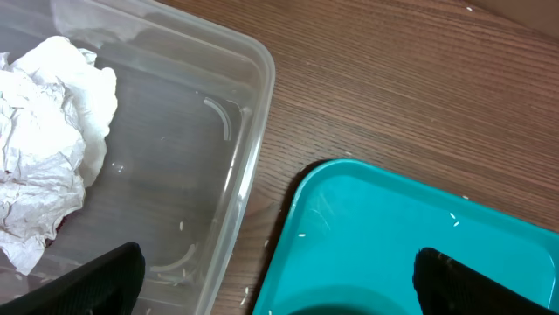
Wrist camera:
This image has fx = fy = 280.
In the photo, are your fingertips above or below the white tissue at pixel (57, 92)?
below
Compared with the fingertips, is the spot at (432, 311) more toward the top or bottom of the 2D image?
bottom
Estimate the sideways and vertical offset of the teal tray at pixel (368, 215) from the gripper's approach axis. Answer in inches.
3.2 to the right; 3.5 down
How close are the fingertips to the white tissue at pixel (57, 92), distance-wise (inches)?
7.4
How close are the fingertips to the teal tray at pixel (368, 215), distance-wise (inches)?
7.3
